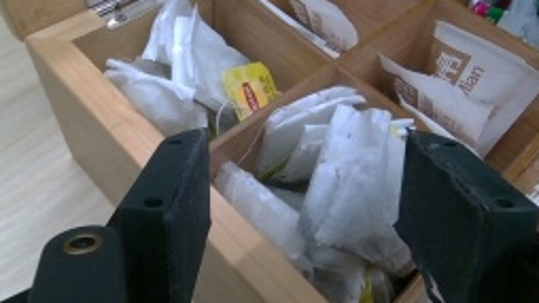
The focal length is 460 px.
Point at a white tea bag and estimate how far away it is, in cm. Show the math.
Position in the image: (162, 98)
Endpoints: (140, 110), (170, 80)
Apparent size = √((170 − 140)² + (110 − 80)²) = 42 px
Actual size ≈ 1.5 cm
Depth = focal length × actual size / apparent size = 460 × 1.5 / 42 = 16.4 cm
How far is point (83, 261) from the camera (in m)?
0.06
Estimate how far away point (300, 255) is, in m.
0.13
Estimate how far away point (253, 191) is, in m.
0.14
